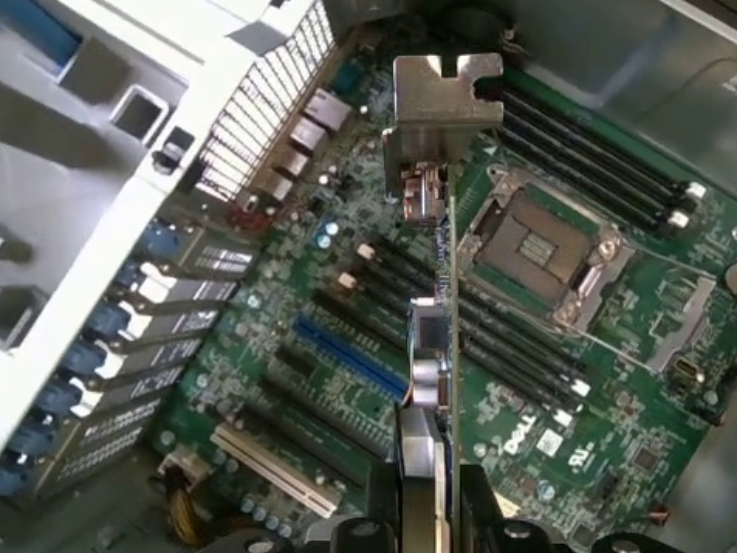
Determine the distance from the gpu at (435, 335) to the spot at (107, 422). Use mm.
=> 232 mm
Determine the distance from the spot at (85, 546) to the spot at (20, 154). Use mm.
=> 270 mm
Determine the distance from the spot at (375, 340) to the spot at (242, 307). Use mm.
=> 86 mm
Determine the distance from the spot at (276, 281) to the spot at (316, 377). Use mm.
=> 64 mm
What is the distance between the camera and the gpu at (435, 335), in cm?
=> 14.2 cm
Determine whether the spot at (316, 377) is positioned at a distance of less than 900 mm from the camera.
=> yep
